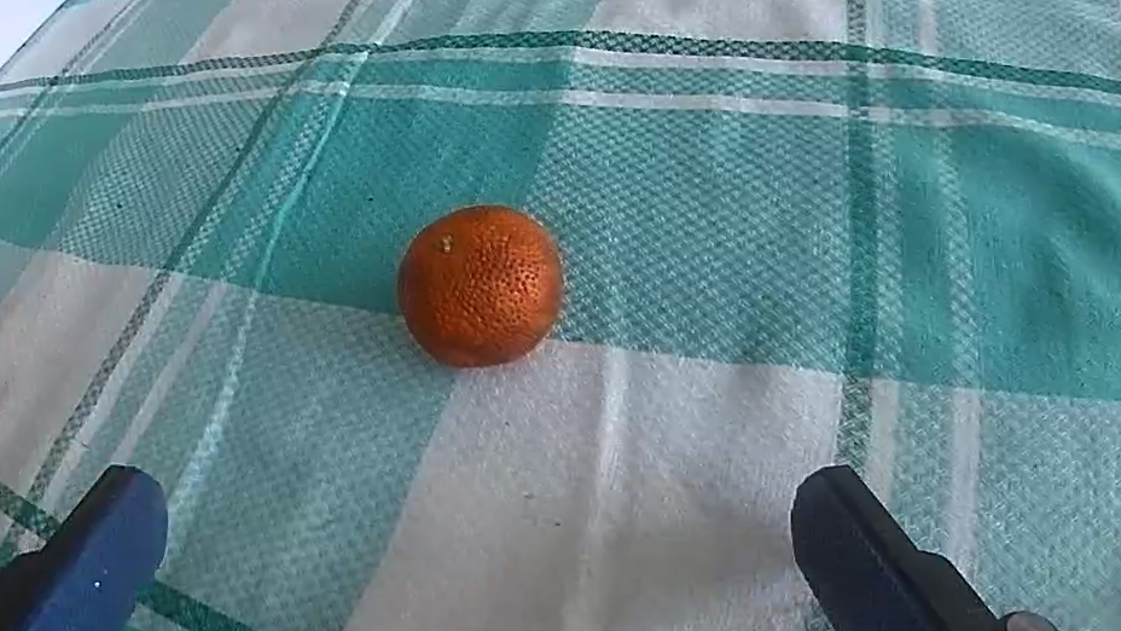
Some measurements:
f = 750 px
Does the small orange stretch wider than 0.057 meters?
Nope.
